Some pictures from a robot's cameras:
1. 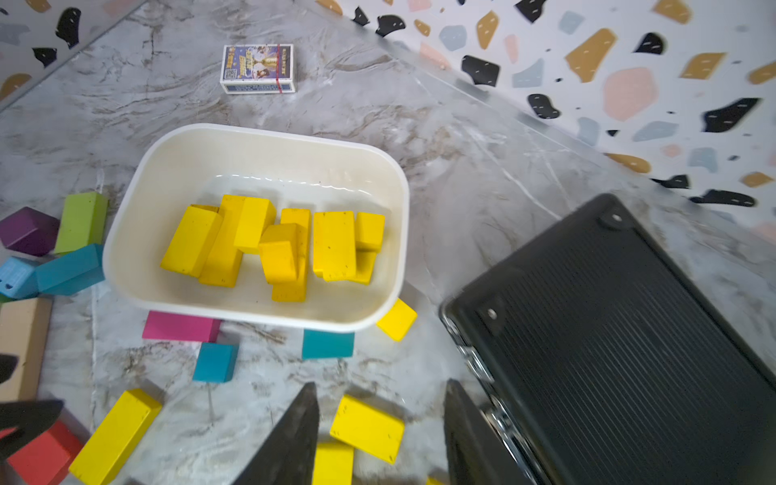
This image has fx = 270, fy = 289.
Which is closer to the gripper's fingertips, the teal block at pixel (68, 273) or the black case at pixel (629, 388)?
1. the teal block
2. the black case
2. the black case
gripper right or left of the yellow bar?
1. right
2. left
1. right
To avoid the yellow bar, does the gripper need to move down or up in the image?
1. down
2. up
2. up
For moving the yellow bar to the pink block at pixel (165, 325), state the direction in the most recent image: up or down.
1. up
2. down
1. up
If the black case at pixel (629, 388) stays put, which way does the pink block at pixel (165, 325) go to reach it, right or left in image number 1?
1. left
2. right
2. right
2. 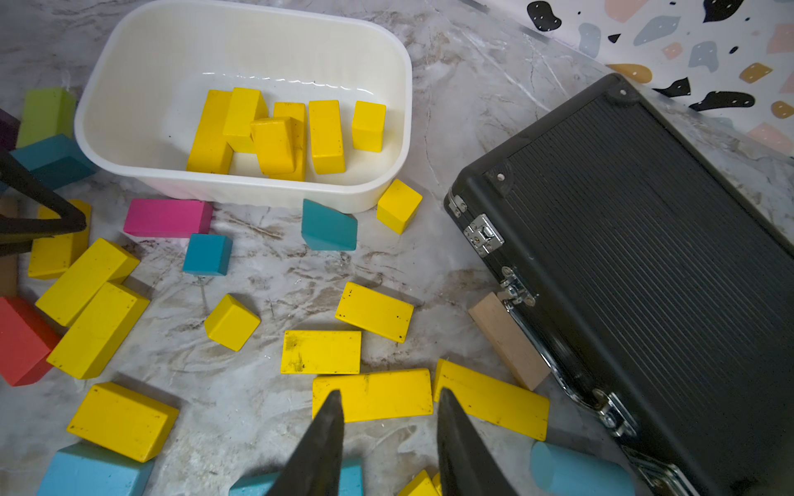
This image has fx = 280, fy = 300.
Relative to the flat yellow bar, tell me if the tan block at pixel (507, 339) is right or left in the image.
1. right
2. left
1. right
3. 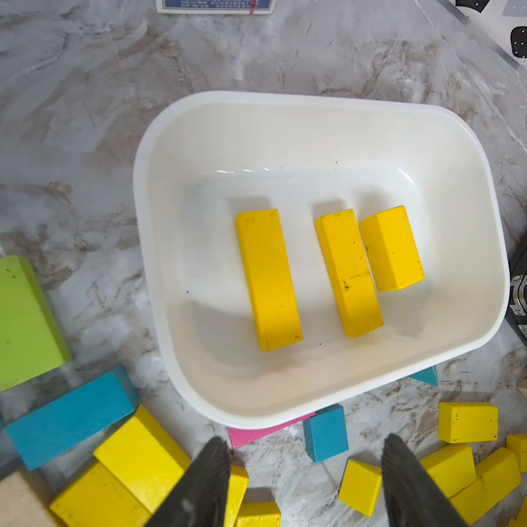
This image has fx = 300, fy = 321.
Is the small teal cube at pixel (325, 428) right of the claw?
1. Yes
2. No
1. Yes
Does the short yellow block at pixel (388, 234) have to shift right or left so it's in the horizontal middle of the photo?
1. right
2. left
2. left
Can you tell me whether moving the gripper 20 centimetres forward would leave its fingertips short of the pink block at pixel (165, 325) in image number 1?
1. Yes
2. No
2. No
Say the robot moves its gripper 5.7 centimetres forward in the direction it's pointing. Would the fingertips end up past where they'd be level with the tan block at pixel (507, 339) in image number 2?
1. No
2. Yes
1. No
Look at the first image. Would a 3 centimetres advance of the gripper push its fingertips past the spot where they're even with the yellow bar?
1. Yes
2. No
2. No
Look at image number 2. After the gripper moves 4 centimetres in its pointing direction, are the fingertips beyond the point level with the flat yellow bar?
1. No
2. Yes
1. No
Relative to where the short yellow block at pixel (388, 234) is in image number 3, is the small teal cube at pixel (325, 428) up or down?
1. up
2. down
2. down
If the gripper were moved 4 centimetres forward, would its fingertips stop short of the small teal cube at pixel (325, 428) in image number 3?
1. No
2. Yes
2. Yes
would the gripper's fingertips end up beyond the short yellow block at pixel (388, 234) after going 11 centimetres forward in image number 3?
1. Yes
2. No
2. No
